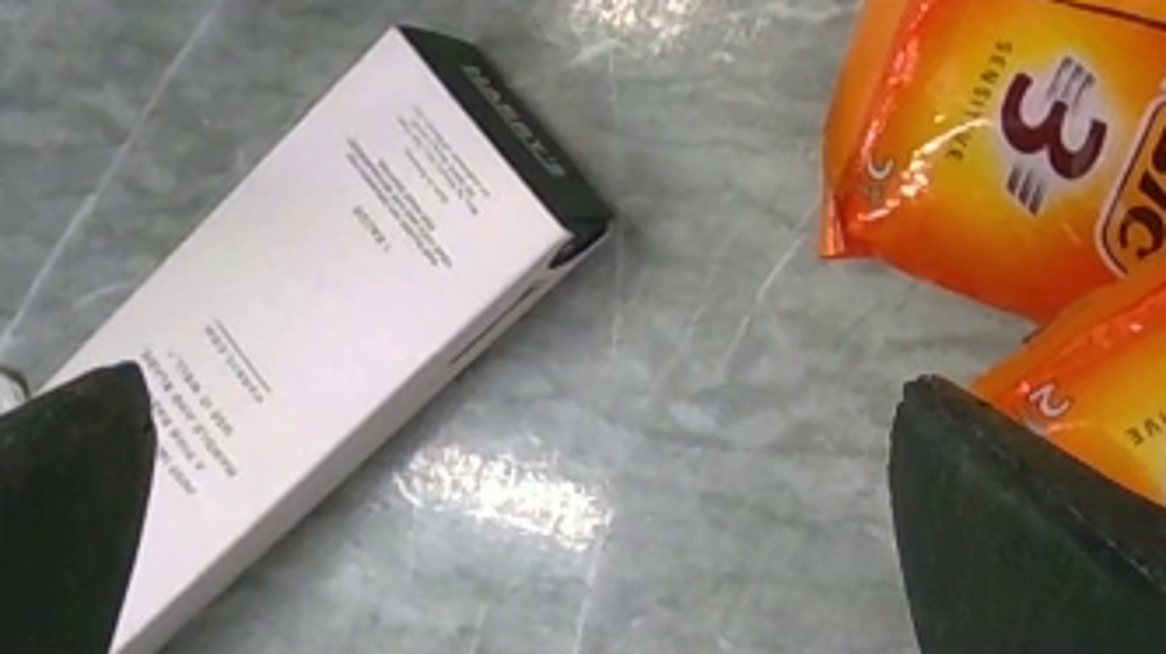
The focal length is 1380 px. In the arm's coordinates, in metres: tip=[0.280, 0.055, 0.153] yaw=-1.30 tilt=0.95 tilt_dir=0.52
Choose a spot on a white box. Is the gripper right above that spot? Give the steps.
White box: pixel (411, 222)
Where the gripper would land: (775, 344)
Error right in the image ≈ -0.066 m
Error up in the image ≈ 0.025 m
Image right, in the arm's axes = (cos(yaw), sin(yaw)) = (cos(-1.30), sin(-1.30)) = (0.267, -0.964)
Image up, in the arm's axes = (-sin(yaw), cos(yaw)) = (0.964, 0.267)
Move = error right * image right + error up * image up = -0.066 * (0.267, -0.964) + 0.025 * (0.964, 0.267) = (0.006, 0.070) m
Target = tip + move = (0.280, 0.055) + (0.006, 0.070) = (0.286, 0.125) m
Length of the move = sqrt(0.006^2 + 0.070^2) = 0.070 m
Lined up (within 0.02 m)? 0.070 >= 0.02, so no
